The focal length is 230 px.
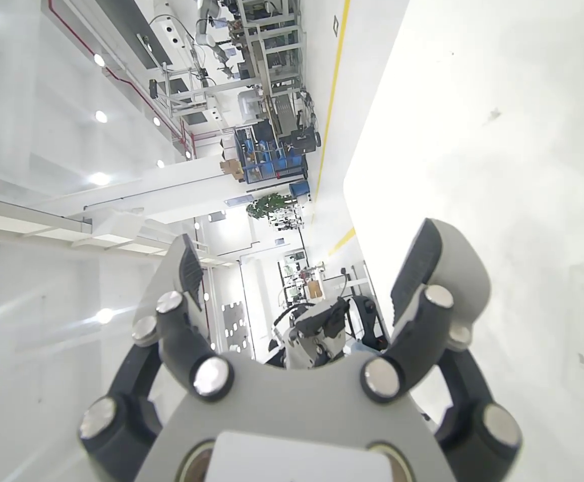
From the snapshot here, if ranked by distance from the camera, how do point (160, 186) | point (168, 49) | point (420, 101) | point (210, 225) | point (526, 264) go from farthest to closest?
point (210, 225), point (160, 186), point (168, 49), point (420, 101), point (526, 264)

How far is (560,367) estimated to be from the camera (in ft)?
0.62

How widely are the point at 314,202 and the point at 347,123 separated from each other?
3031 millimetres

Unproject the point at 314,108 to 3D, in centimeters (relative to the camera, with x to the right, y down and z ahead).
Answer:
(36.0, -210.1, 331.4)

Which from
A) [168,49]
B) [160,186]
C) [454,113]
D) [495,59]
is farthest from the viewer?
[160,186]

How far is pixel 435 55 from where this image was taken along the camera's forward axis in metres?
0.21

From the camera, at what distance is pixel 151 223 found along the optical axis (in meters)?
5.43

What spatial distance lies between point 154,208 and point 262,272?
3282 millimetres

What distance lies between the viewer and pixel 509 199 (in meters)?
0.19

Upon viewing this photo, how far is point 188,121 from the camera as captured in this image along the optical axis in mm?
5859

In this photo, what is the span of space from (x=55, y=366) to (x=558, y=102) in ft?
17.47

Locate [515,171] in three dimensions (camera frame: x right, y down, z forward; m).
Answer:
(0.187, -0.058, 0.174)

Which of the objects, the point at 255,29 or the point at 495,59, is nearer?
the point at 495,59

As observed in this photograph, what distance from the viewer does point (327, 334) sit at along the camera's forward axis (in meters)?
0.25

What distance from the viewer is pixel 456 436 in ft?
0.22

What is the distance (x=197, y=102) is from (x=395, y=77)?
4617 millimetres

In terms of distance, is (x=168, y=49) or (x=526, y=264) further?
(x=168, y=49)

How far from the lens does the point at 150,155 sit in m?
5.18

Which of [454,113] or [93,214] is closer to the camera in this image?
[454,113]

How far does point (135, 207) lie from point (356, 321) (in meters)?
5.00

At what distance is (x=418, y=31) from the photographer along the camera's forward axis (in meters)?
0.23

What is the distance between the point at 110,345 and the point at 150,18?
597.3cm

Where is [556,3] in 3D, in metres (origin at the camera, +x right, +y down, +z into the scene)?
(0.164, -0.146, 0.114)
